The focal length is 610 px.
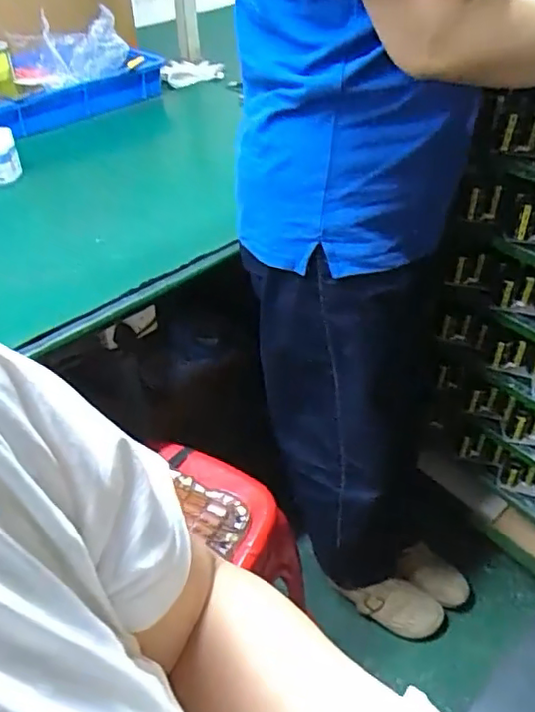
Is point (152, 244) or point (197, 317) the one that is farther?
point (197, 317)

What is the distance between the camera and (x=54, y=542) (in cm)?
23.4

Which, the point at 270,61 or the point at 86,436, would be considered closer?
the point at 86,436

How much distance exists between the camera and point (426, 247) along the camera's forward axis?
81.4 cm

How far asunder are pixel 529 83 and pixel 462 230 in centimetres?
38.6

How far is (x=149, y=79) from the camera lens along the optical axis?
1.485m

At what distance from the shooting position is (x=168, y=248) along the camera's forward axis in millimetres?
1124

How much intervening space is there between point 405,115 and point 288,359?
14.47 inches

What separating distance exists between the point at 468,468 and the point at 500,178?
0.580 meters

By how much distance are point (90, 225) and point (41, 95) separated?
1.365 feet

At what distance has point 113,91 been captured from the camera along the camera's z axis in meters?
1.423

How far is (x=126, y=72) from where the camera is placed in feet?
4.678

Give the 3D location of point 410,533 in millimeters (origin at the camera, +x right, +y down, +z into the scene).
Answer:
(317, 393, 1356)

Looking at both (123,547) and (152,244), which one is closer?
(123,547)

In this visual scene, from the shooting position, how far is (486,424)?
3.758 ft

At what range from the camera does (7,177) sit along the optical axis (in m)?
1.108

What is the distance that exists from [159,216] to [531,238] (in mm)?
671

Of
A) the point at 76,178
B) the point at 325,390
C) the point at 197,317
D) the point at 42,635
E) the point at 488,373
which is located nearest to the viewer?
the point at 42,635

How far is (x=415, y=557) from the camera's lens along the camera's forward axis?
1.261 m

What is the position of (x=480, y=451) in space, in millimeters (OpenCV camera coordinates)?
(420, 188, 1212)

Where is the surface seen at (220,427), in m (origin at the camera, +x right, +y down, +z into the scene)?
(-0.108, 0.163, 1.392)

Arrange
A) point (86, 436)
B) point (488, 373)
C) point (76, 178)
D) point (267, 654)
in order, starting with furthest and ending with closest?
point (76, 178)
point (488, 373)
point (267, 654)
point (86, 436)

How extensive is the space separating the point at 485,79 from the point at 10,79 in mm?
1205
